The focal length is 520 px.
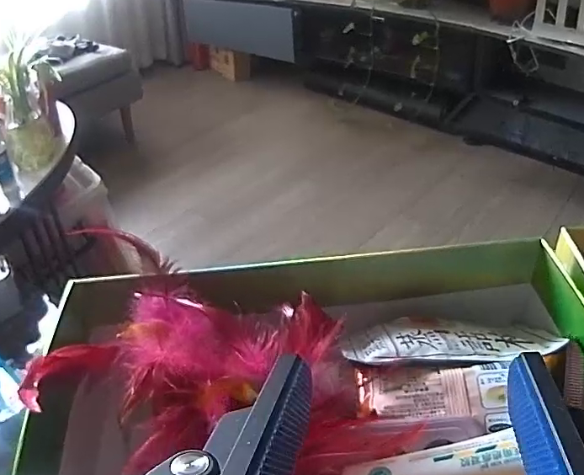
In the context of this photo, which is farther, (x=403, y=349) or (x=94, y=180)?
(x=94, y=180)

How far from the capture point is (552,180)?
135.7 cm

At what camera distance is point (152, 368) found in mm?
204

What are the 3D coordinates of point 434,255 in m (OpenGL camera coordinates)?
(0.076, -0.010, -0.270)

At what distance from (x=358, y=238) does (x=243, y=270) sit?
1015mm

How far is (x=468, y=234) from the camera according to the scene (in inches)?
48.17

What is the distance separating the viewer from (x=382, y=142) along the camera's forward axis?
5.338 ft

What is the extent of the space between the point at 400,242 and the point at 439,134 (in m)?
0.58

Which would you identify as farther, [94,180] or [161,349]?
[94,180]

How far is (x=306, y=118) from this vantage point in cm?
182.6

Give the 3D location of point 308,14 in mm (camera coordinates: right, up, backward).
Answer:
(31, 803, -1769)

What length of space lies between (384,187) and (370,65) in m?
0.53

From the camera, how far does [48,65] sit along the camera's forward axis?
31.97 inches

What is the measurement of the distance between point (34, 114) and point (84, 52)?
3.273 feet

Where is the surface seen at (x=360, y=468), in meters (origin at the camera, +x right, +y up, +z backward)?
(0.022, -0.086, -0.178)

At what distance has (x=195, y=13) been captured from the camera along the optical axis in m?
2.15

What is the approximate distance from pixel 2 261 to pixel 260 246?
72.1cm

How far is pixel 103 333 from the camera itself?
0.27 meters

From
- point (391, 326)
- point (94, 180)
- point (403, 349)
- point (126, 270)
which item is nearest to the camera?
point (403, 349)

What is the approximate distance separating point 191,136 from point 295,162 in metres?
0.46

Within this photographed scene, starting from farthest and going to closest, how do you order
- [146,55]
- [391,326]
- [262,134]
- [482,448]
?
[146,55]
[262,134]
[391,326]
[482,448]

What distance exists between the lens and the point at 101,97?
5.292ft

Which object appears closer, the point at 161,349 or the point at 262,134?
the point at 161,349
